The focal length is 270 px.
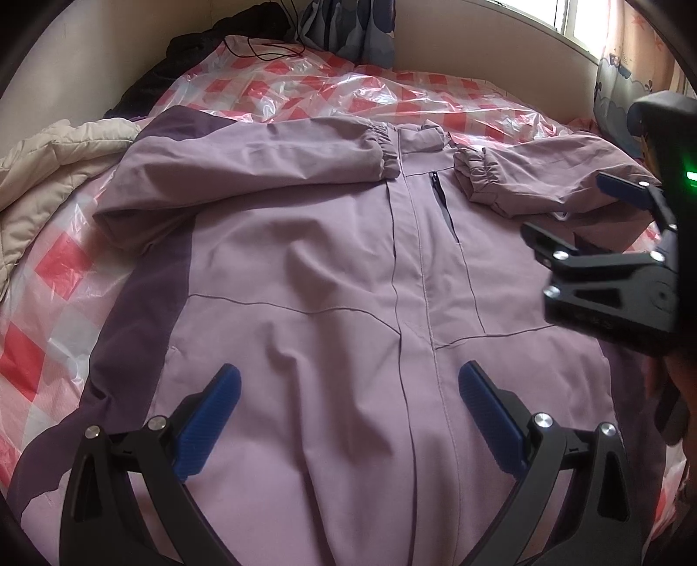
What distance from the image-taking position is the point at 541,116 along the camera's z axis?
19.95 inches

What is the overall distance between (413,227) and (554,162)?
25.7cm

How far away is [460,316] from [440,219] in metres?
0.120

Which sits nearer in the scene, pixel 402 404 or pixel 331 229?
pixel 402 404

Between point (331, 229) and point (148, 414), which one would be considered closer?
point (148, 414)

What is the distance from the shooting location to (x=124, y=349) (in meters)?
0.151

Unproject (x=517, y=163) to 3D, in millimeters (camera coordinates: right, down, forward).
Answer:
(232, -173, 284)

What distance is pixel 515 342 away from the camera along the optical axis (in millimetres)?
163

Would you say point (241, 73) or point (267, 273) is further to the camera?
point (241, 73)

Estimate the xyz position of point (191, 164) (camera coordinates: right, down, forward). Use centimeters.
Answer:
(-15.1, -12.1, 20.7)

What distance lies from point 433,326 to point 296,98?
1.928ft

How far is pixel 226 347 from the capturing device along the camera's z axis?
161mm

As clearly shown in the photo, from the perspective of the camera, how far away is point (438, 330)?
172 millimetres

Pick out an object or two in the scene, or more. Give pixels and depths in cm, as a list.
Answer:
- bed (304, 87): 50.8 cm

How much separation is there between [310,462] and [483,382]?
0.308 ft

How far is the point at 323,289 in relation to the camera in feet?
0.587

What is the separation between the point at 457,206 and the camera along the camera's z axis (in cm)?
27.7

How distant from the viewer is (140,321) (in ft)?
0.551
